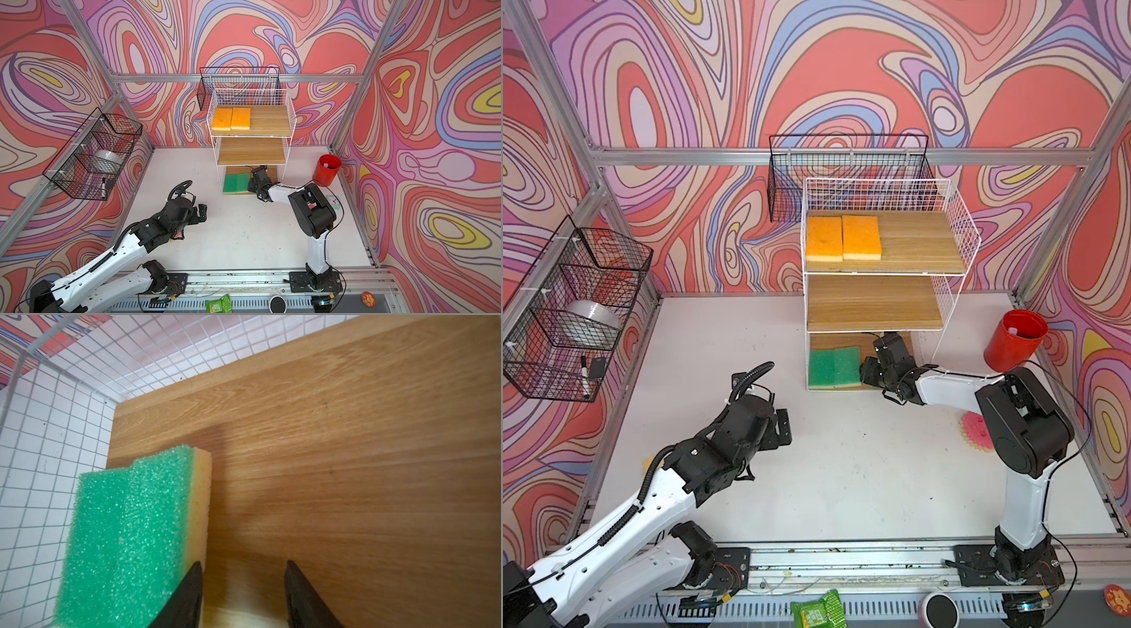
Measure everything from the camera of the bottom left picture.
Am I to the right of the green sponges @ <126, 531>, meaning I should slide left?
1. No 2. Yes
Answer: 2
